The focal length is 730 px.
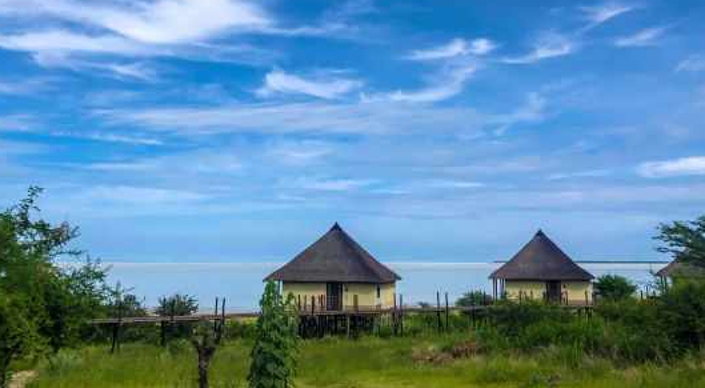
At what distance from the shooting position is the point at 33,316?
1046 centimetres

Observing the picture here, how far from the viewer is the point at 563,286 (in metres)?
42.7

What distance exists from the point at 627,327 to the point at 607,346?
4.32 ft

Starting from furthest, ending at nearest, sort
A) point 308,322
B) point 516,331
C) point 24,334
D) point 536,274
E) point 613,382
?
point 536,274
point 308,322
point 516,331
point 613,382
point 24,334

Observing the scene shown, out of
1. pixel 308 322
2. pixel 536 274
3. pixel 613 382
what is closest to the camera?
pixel 613 382

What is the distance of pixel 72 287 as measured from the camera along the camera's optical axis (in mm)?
11743

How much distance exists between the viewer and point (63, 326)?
11984 mm

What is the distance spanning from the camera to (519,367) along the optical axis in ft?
56.0

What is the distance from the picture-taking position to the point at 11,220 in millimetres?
10324

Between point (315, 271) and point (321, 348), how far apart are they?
12066 mm

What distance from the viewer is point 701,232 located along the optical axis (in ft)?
110

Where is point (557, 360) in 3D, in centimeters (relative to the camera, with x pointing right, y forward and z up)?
(502, 1793, -407)

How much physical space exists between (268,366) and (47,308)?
3.64m

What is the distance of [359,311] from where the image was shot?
3561 cm

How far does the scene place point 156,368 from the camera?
1884 cm

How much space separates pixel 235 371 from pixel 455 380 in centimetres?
558

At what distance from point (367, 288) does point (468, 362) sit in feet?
62.2

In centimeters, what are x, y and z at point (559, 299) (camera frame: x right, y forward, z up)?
(1183, 4188, -603)

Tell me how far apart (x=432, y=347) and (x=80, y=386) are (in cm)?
1045

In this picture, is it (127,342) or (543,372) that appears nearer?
(543,372)

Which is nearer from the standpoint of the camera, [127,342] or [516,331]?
[516,331]

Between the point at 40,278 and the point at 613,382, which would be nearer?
the point at 40,278

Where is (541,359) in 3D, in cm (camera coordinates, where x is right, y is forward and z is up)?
(472, 1827, -412)
